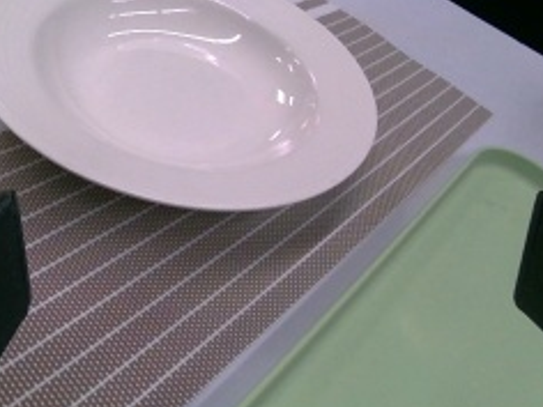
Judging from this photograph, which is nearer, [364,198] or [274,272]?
[274,272]

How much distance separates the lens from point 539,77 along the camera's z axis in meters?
0.474

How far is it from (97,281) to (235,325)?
0.059 metres

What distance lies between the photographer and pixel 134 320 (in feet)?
0.627

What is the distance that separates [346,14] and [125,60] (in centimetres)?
22.7

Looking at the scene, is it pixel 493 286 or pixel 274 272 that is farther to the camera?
pixel 493 286

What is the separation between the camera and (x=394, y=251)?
0.254m

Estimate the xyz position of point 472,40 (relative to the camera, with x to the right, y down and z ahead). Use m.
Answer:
(0.185, -0.152, 0.484)

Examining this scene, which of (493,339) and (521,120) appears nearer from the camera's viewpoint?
(493,339)

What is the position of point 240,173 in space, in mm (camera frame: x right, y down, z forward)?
(-15, -13, 225)

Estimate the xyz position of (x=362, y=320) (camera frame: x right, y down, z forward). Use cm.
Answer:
(3.9, 5.2, 22.6)

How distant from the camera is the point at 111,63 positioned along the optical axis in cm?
27.5

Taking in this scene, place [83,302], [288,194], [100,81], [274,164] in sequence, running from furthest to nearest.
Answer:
[100,81]
[274,164]
[288,194]
[83,302]

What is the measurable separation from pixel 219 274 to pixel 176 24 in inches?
6.98

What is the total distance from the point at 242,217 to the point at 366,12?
0.944ft

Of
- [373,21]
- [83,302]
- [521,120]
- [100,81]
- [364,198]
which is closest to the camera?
[83,302]

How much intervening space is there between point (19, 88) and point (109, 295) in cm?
9.9

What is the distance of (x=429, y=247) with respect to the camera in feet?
0.893

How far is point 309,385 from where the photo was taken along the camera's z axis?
0.197 meters

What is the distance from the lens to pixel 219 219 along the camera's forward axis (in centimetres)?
23.9

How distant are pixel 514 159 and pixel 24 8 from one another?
31.0 cm

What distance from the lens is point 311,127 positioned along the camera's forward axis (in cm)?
27.0

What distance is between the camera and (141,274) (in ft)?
0.672
